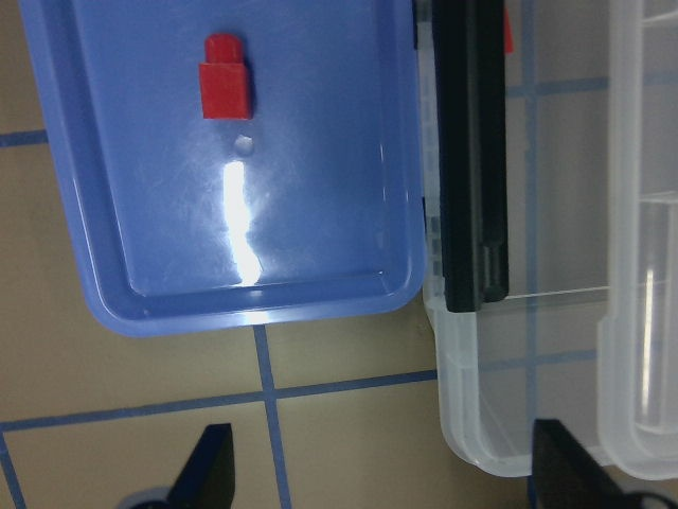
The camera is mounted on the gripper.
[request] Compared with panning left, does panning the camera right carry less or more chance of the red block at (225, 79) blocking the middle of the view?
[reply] Less.
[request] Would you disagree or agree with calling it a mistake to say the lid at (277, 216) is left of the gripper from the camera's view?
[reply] Disagree.
